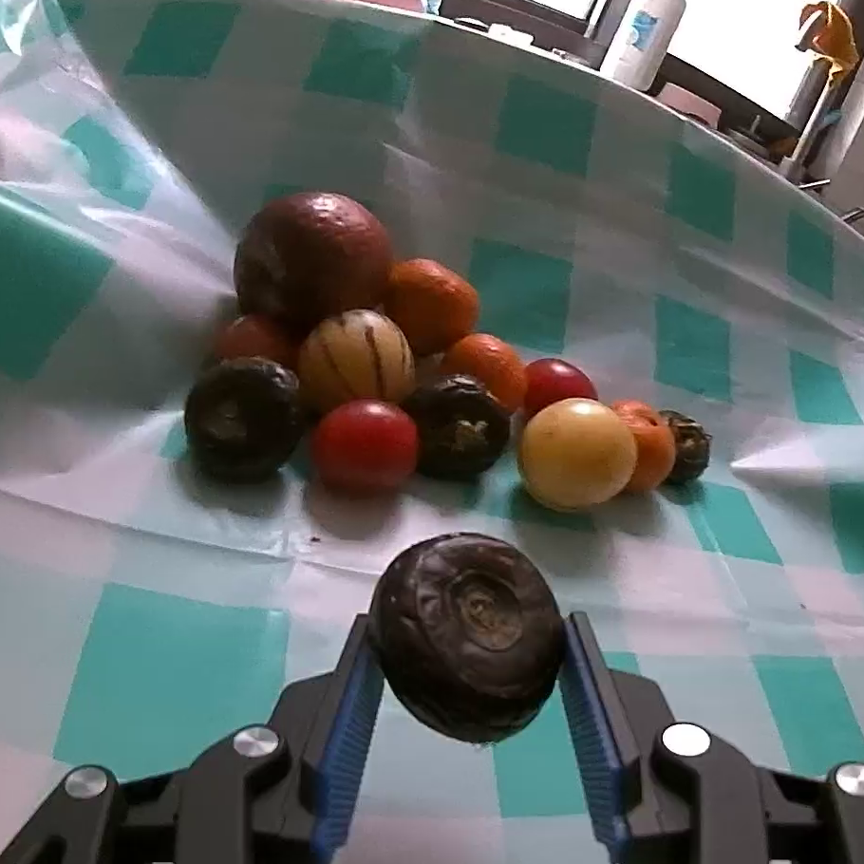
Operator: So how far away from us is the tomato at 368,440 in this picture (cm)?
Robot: The depth is 18.9 centimetres.
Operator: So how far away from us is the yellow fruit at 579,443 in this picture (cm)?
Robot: The depth is 21.0 centimetres.
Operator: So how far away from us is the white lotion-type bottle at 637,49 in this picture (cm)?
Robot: The depth is 73.1 centimetres.
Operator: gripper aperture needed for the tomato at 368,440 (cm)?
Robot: 3.6 centimetres
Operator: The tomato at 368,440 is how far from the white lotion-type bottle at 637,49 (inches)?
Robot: About 36.7 inches, straight-line.
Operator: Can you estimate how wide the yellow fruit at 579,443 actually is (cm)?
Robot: Best guess: 4.6 centimetres.
